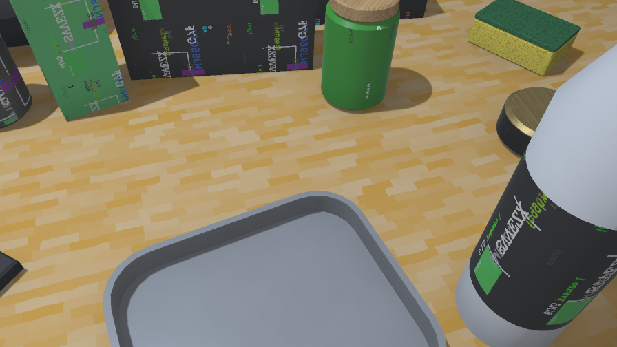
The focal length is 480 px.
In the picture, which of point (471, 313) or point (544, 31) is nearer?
point (471, 313)

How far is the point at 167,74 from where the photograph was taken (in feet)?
1.768

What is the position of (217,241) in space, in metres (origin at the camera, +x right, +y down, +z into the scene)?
(-0.074, 0.055, 0.390)

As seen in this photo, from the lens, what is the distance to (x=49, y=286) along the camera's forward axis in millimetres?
366

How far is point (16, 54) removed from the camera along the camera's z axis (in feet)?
1.852

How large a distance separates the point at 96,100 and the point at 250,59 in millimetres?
168

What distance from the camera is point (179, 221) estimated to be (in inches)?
16.17

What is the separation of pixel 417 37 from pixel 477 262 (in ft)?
1.228

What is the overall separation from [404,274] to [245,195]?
0.521 feet

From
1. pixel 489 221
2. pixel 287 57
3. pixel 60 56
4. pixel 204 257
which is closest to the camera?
pixel 489 221

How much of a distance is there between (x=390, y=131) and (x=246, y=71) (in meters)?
0.181

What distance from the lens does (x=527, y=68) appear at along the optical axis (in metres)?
0.573

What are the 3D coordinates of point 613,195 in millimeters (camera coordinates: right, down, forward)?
(138, 10, 217)

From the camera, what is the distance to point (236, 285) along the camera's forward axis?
368 millimetres

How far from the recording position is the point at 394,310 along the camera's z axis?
35.8 cm

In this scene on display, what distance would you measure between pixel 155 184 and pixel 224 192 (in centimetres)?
6.4

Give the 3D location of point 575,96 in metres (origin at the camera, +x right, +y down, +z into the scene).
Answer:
(0.123, -0.036, 0.223)

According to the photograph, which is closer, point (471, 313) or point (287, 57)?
point (471, 313)

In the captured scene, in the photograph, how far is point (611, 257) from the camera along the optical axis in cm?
24.7

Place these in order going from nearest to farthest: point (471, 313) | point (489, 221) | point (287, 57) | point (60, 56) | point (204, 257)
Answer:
point (489, 221) < point (471, 313) < point (204, 257) < point (60, 56) < point (287, 57)

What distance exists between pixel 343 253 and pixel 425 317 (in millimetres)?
85

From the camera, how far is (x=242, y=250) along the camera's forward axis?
0.389 metres
